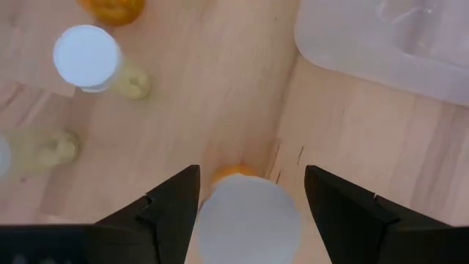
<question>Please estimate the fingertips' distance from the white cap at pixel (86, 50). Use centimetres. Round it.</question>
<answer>about 9 cm</answer>
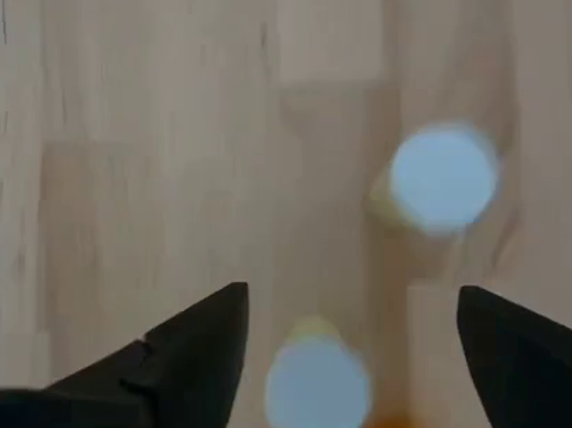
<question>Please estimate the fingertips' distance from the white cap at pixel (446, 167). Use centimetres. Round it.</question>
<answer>about 4 cm</answer>
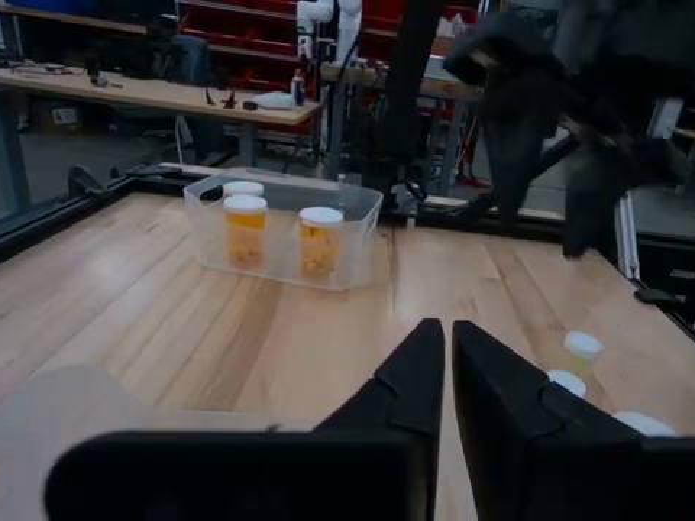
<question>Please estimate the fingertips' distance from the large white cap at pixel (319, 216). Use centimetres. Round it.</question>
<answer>about 42 cm</answer>
